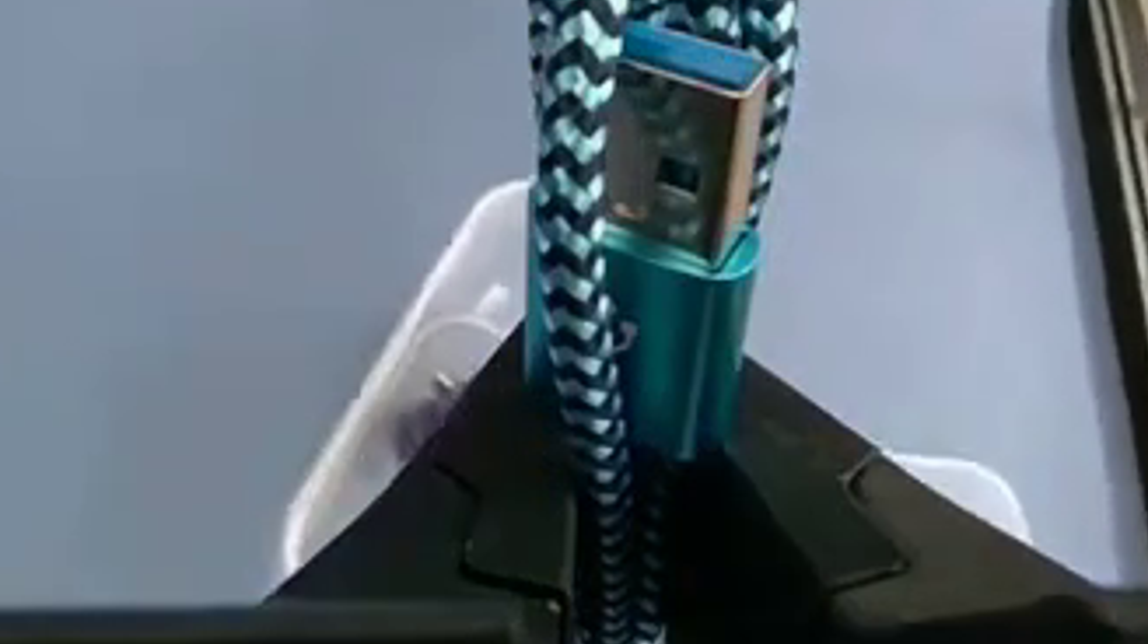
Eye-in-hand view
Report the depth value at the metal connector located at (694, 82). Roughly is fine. I'd say 7 centimeters.
